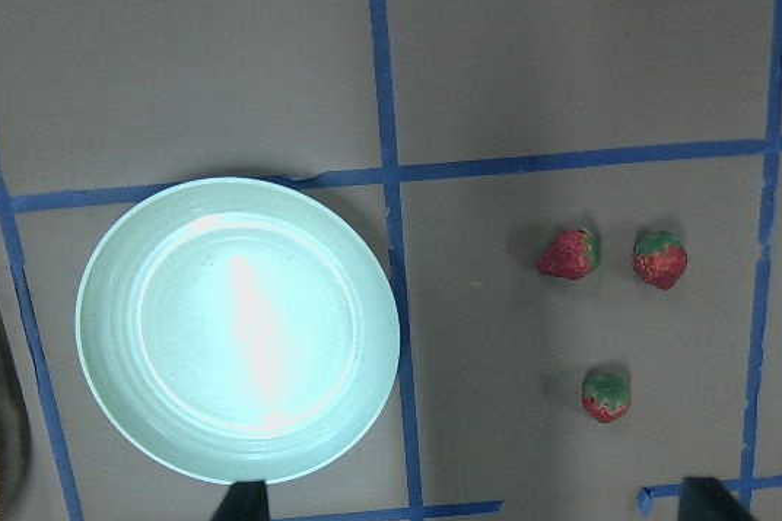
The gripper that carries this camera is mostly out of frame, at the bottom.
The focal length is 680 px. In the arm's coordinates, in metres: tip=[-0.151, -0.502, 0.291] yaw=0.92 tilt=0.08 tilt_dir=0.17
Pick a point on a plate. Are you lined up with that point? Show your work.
Plate: at (237, 329)
Where the gripper would land: (425, 279)
Gap right in the image ~ -0.121 m
Gap up in the image ~ -0.028 m
Image right, in the arm's axes = (cos(yaw), sin(yaw)) = (cos(0.92), sin(0.92)) = (0.606, 0.796)
Image up, in the arm's axes = (-sin(yaw), cos(yaw)) = (-0.796, 0.606)
Move = gap right * image right + gap up * image up = -0.121 * (0.606, 0.796) + (-0.028) * (-0.796, 0.606) = (-0.051, -0.113) m
New position = tip + move = (-0.151, -0.502) + (-0.051, -0.113) = (-0.202, -0.615) m
Length of the move = sqrt((-0.051)**2 + (-0.113)**2) = 0.124 m
Lined up (within 0.02 m)? 0.124 >= 0.02, so no
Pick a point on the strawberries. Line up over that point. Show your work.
Strawberries: at (607, 396)
Where the gripper would land: (425, 279)
Gap right in the image ~ 0.115 m
Gap up in the image ~ -0.076 m
Image right, in the arm's axes = (cos(yaw), sin(yaw)) = (cos(0.92), sin(0.92)) = (0.606, 0.796)
Image up, in the arm's axes = (-sin(yaw), cos(yaw)) = (-0.796, 0.606)
Move = gap right * image right + gap up * image up = 0.115 * (0.606, 0.796) + (-0.076) * (-0.796, 0.606) = (0.130, 0.045) m
New position = tip + move = (-0.151, -0.502) + (0.130, 0.045) = (-0.021, -0.457) m
Length of the move = sqrt(0.130**2 + 0.045**2) = 0.138 m
Lined up to begin with (within 0.02 m)? 0.138 >= 0.02, so no
